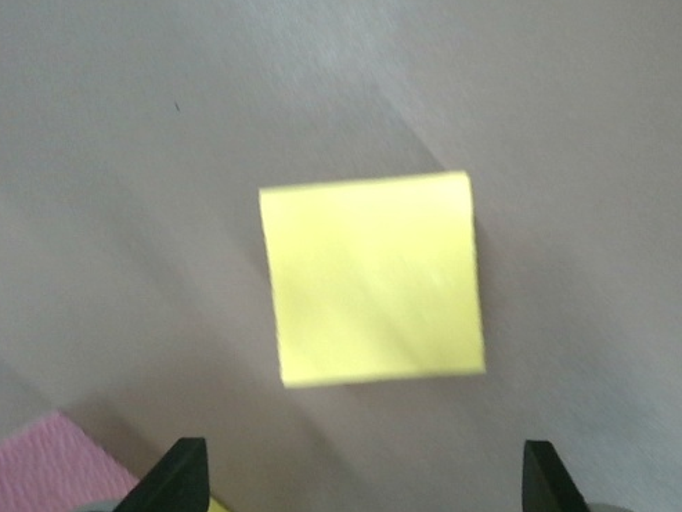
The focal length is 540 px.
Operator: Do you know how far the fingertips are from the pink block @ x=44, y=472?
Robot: around 13.5 centimetres
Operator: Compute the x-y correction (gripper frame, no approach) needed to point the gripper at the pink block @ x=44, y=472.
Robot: left 12.7 centimetres; down 2.1 centimetres
